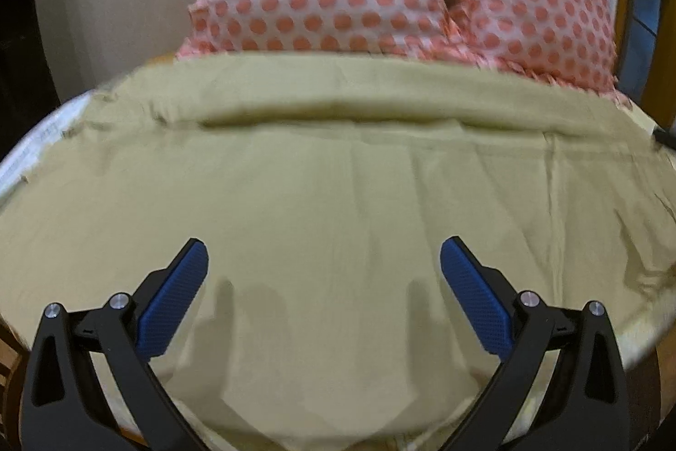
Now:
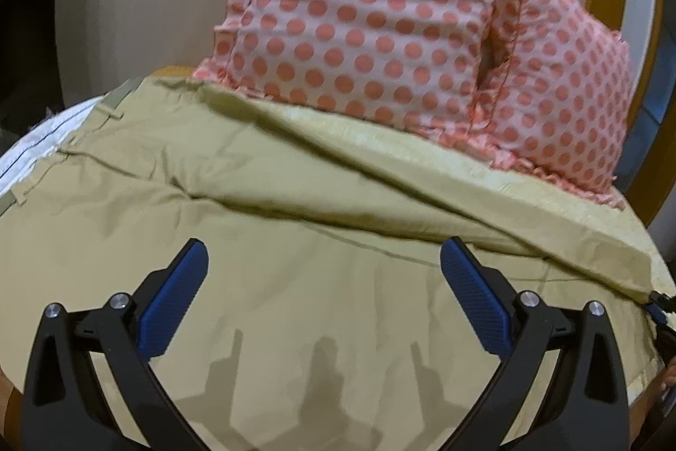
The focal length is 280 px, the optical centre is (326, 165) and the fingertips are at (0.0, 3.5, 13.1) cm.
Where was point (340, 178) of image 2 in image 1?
[317, 79]
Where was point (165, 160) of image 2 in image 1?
[151, 106]
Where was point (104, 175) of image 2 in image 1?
[100, 132]
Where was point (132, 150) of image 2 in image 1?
[124, 109]
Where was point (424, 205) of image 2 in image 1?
[403, 92]
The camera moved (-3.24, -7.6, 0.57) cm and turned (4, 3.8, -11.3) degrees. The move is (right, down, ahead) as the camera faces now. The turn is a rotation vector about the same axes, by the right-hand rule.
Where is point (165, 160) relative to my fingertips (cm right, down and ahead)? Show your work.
Match in image 1: (151, 106)
Lens distortion: too large to triangulate
Estimated depth ≈ 24.1 cm
Right of the camera ≈ -15.7 cm
Down from the camera ≈ -0.6 cm
From the fingertips = (right, down, depth) - fingertips = (-15.7, -0.6, 24.1) - (0.0, 3.5, 13.1) = (-15.7, -4.1, 11.0) cm
If I closed now, would that point be between the fingertips? no
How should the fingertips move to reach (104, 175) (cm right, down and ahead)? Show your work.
Match in image 1: (100, 132)
Lens distortion: too large to triangulate
Estimated depth ≈ 20.2 cm
Right of the camera ≈ -20.9 cm
Down from the camera ≈ 0.9 cm
From the fingertips = (right, down, depth) - fingertips = (-20.9, 0.9, 20.2) - (0.0, 3.5, 13.1) = (-20.9, -2.6, 7.1) cm
If I closed now, would that point be between the fingertips? no
